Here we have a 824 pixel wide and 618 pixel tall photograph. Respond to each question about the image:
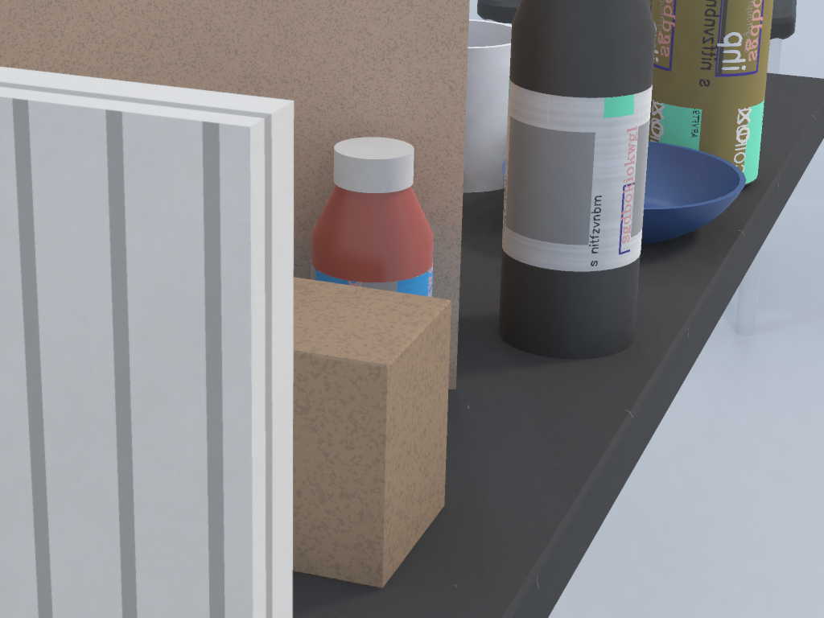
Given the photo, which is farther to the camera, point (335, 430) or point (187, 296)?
point (335, 430)

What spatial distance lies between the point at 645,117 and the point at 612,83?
28 millimetres

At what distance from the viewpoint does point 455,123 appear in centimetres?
75.3

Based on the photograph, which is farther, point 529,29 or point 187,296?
point 529,29

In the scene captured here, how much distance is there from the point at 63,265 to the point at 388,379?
0.835ft

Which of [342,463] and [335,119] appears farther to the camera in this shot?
[335,119]

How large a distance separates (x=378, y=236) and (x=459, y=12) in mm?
94

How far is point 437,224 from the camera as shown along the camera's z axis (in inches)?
30.20

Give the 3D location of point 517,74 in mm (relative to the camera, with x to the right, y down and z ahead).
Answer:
(44, -97, 802)

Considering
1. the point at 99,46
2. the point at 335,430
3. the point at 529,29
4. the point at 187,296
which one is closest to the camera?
the point at 187,296

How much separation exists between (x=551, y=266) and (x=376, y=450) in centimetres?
21.7

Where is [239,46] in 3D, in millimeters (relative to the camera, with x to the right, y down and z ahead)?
(-65, -99, 731)

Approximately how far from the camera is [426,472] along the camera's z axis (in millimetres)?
666

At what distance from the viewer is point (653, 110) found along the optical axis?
1051 millimetres

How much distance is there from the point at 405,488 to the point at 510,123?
22.2 centimetres

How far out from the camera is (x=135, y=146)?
0.350 m

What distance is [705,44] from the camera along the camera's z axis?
1.021 metres

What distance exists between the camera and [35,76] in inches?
14.62

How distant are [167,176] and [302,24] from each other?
390mm

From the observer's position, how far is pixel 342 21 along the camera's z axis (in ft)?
2.404

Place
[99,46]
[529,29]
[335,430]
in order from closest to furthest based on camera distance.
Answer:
[335,430] → [99,46] → [529,29]

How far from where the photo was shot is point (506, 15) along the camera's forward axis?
8.757 feet

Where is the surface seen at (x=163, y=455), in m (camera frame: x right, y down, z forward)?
(-0.048, 0.028, 0.371)
